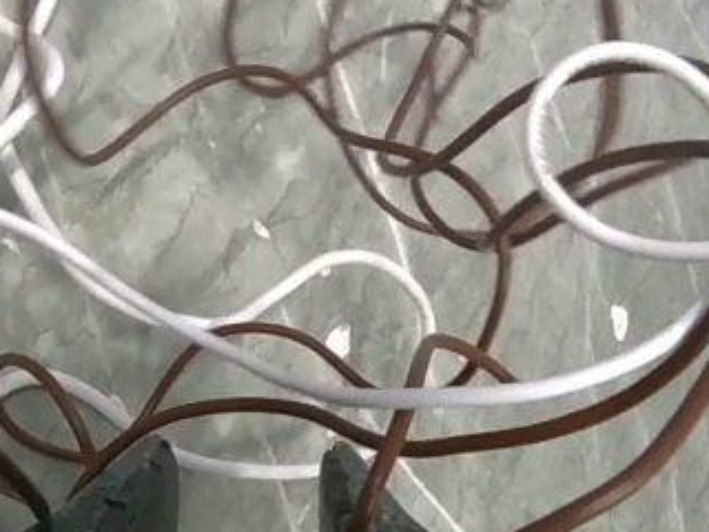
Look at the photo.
Q1. Depth estimate for pixel (105,380), please. [cm] Round it. Write numbers in words.
A1. Sixteen centimetres

Q2. How far does the camera sit from pixel (583,338), in cm? Round it. Write numbers in words.
A2. Twenty-six centimetres

Q3. Which is the more distant of pixel (333,258) and pixel (636,275)?
A3. Pixel (636,275)

Q4. From the camera, how far is pixel (639,120), in cm? Round it. Write numbers in words.
A4. Thirty centimetres

Q5. Work out how far pixel (83,96) is from the camera's viewpoint. [cm] Round it. Write numbers in words.
A5. Seventeen centimetres

Q6. Let me know the depth of pixel (273,431). [cm] Round it. Write numbers in words.
A6. Eighteen centimetres

Q7. Pixel (83,96) from pixel (636,275), distance, in cm? Round it. Write numbers in words.
A7. Eighteen centimetres

Q8. Between pixel (333,258) and pixel (639,120), what's the distance, in cm? Round it. Write numbers in words.
A8. Fourteen centimetres

